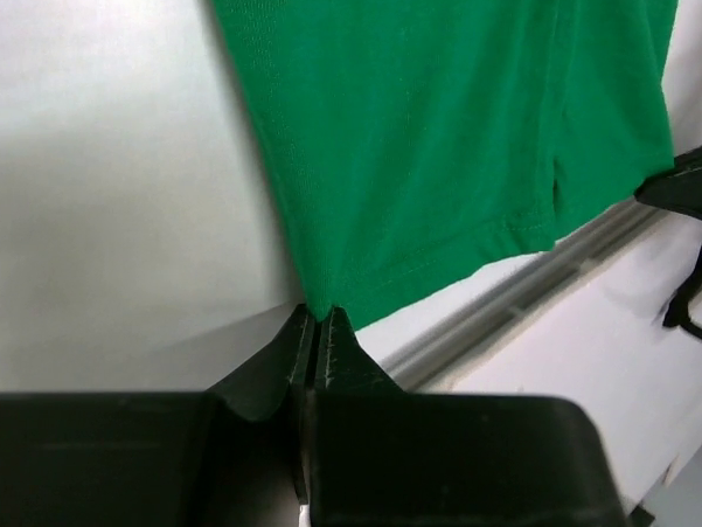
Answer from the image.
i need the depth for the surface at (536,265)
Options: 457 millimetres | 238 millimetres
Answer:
238 millimetres
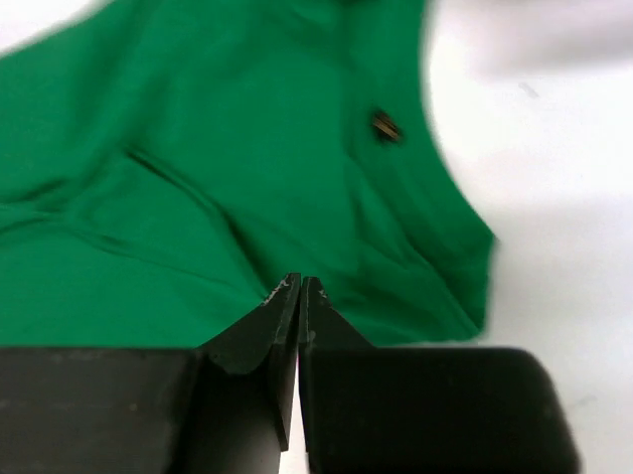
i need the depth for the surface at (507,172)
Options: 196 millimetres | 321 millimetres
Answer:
196 millimetres
